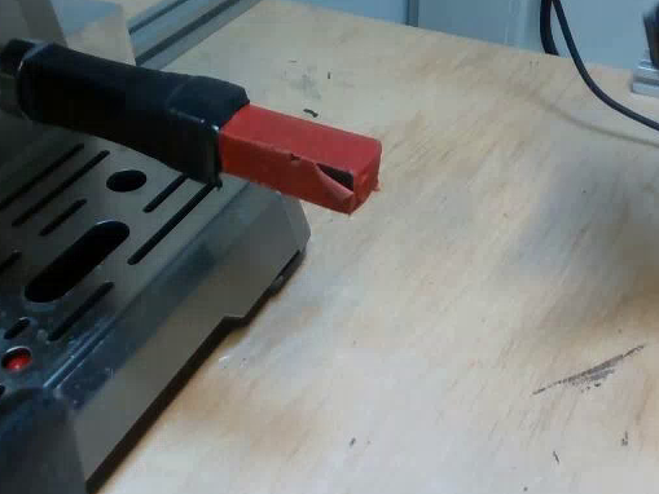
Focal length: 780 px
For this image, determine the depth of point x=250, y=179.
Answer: Roughly 24.4 cm
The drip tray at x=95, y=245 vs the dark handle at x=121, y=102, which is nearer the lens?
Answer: The dark handle
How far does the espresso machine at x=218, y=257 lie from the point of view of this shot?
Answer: Roughly 35.4 cm
